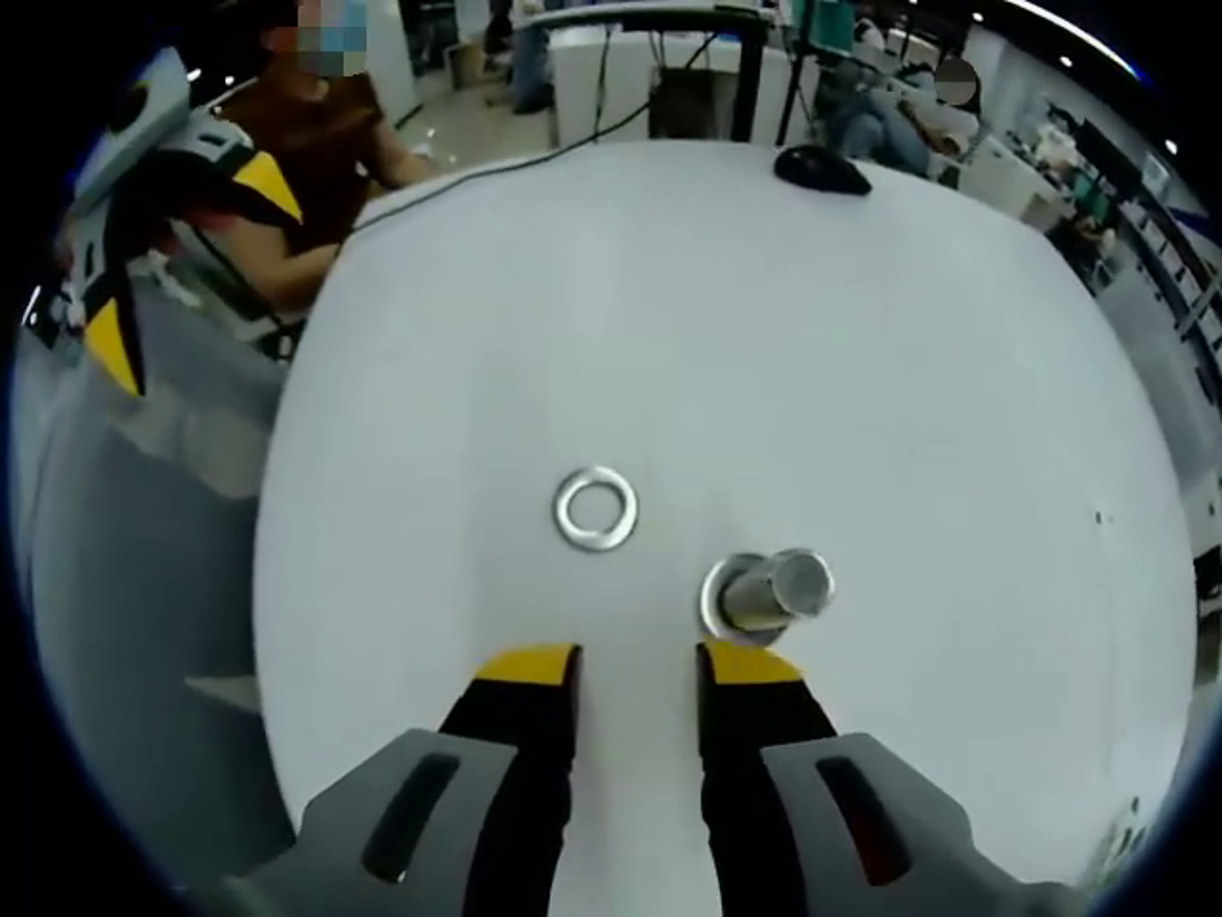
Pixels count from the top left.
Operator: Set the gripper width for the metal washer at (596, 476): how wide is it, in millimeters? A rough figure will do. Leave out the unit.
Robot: 35
